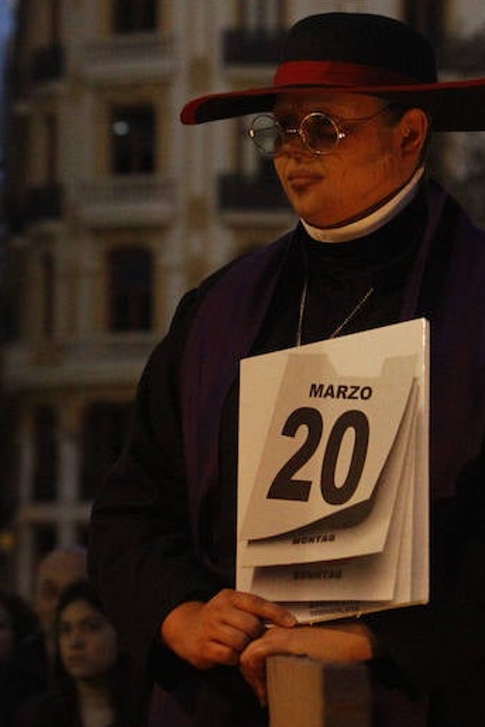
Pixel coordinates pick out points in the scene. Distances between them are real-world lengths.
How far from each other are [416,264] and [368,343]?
0.66m

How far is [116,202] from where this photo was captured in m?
77.7

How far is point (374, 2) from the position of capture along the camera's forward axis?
3009 inches

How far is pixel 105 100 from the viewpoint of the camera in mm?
78261

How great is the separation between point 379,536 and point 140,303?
235 ft

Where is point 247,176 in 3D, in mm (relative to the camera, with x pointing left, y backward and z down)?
(-83, -75938, -3171)

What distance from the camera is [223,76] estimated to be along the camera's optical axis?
248ft

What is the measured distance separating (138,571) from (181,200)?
69817 mm

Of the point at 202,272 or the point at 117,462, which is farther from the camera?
the point at 202,272

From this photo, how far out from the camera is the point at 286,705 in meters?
5.56

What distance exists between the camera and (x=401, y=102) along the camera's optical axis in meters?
6.89

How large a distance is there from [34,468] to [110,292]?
3.75 m

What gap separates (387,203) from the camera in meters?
6.90

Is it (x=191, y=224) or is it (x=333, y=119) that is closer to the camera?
(x=333, y=119)

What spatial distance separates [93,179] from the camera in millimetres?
78290

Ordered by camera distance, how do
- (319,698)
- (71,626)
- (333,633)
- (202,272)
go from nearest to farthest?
(319,698) < (333,633) < (71,626) < (202,272)

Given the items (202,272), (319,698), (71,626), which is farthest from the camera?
(202,272)

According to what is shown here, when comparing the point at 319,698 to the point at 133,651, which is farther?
the point at 133,651

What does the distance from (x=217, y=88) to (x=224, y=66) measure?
0.38 m

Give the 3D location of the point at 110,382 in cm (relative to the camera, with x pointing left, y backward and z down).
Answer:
(227, -7714, 33)

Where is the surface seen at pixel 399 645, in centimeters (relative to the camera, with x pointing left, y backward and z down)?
(-22, -620, 39)

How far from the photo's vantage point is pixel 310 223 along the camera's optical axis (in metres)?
6.92

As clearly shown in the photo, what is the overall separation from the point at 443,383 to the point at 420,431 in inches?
17.7
